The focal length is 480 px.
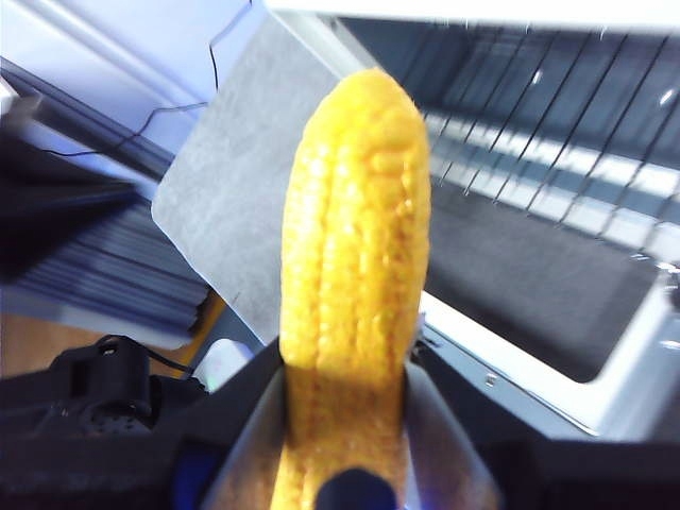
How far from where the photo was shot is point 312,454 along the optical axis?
0.108 meters

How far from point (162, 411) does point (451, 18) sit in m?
0.427

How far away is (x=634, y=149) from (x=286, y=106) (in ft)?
1.484

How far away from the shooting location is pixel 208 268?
0.632m

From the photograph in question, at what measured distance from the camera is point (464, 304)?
392 millimetres

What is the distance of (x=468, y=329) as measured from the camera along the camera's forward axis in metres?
0.338

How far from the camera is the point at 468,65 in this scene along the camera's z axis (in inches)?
17.41

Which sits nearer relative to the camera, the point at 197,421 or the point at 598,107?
the point at 197,421

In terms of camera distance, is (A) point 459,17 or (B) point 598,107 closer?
(A) point 459,17

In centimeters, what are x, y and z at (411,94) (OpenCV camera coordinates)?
(5.6, -14.1, 42.4)

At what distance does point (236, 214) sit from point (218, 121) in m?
0.208

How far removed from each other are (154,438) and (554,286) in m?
0.342

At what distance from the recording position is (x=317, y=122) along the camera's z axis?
0.340 feet

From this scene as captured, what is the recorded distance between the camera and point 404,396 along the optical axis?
0.367 ft

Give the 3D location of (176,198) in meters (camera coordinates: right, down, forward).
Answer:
(-0.271, -0.087, 0.759)

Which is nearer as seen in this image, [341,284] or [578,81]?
[341,284]

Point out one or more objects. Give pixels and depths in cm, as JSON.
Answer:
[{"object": "yellow corn", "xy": [356, 267], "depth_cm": 10.1}]

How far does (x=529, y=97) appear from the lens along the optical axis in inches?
15.55
